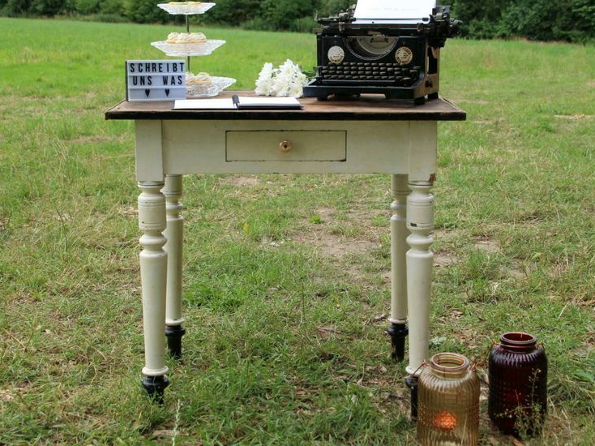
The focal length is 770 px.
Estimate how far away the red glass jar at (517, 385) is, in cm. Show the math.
Opposite edges: (517, 332), (517, 438)
Real size ≈ 37.3 cm
Size in pixels = 438 − 332 = 106 px
Distance = focal length × real size / size in pixels = 770 × 37.3 / 106 = 271.0 cm
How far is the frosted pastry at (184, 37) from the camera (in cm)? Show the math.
Opposite edges: (166, 37), (206, 37)
Real size ≈ 16.7 cm
Size in pixels = 206 − 166 = 40 px
Distance = focal length × real size / size in pixels = 770 × 16.7 / 40 = 321.5 cm
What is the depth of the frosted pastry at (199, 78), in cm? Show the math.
Opposite edges: (185, 77), (211, 77)
Real size ≈ 10.4 cm
Size in pixels = 211 − 185 = 26 px
Distance = focal length × real size / size in pixels = 770 × 10.4 / 26 = 308.0 cm
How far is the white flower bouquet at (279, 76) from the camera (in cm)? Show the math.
Opposite edges: (256, 79), (309, 79)
Real size ≈ 21.4 cm
Size in pixels = 309 − 256 = 53 px
Distance = focal length × real size / size in pixels = 770 × 21.4 / 53 = 310.9 cm
